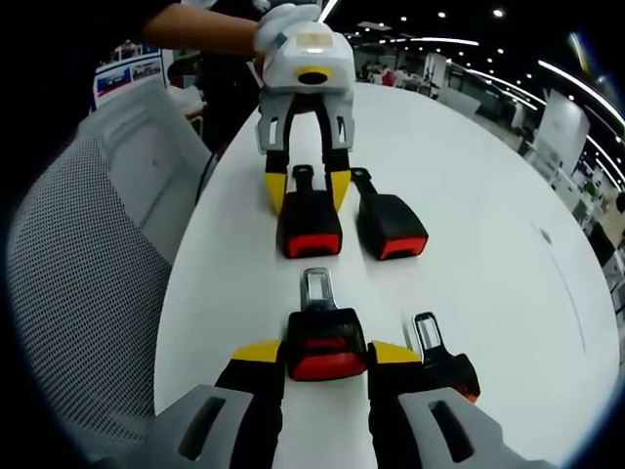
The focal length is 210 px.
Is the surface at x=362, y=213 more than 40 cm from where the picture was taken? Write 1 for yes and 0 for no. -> 0
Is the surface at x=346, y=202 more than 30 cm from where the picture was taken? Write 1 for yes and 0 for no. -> 0
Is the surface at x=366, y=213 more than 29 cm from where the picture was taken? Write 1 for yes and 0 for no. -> 0
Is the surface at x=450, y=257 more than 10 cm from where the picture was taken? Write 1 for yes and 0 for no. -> 1
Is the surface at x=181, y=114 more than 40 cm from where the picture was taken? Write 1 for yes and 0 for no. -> 0
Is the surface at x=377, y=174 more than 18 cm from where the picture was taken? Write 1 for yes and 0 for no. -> 1
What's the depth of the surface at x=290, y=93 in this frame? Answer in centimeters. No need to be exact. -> around 15 cm
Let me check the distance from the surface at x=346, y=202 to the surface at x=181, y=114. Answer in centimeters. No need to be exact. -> around 30 cm
